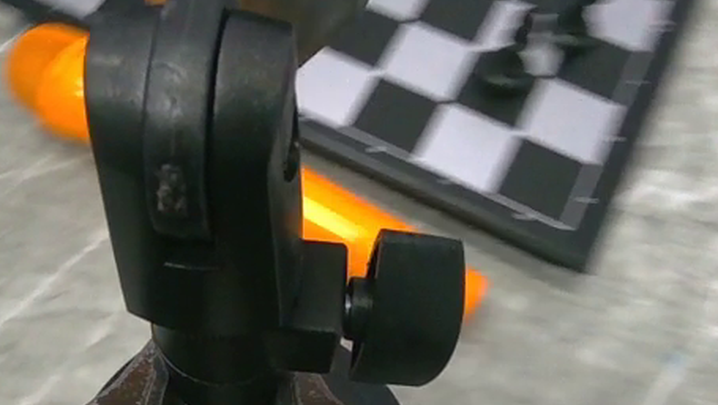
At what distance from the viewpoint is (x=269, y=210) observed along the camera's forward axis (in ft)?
0.27

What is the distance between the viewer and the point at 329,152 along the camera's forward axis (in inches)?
12.44

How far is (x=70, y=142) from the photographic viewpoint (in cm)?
32.7

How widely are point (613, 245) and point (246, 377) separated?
0.26 meters

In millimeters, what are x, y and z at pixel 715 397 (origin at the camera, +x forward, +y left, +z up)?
(297, -147, -82)

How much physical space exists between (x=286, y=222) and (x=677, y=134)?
1.041 feet

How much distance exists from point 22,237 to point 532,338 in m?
0.23

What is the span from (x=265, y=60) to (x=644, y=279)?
0.927 ft

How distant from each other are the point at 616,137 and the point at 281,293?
27.2 centimetres

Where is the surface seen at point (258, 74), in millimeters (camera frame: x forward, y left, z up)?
(77, 12, 14)

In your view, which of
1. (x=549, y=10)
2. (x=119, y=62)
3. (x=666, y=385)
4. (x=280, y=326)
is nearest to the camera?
(x=119, y=62)

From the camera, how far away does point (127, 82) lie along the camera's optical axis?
0.07 metres

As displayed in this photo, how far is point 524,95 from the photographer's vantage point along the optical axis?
13.25 inches

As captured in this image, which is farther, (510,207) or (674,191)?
(674,191)

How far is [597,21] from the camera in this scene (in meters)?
0.36

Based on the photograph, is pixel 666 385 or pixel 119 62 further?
pixel 666 385

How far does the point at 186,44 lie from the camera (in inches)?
2.99

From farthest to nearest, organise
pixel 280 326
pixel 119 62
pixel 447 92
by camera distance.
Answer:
pixel 447 92 → pixel 280 326 → pixel 119 62

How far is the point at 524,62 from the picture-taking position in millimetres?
338

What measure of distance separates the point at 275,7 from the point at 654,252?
0.902 ft

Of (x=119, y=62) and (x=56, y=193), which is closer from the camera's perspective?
(x=119, y=62)

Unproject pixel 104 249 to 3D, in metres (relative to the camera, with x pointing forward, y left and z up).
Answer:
(0.302, 0.117, -0.021)

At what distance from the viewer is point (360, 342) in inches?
4.35
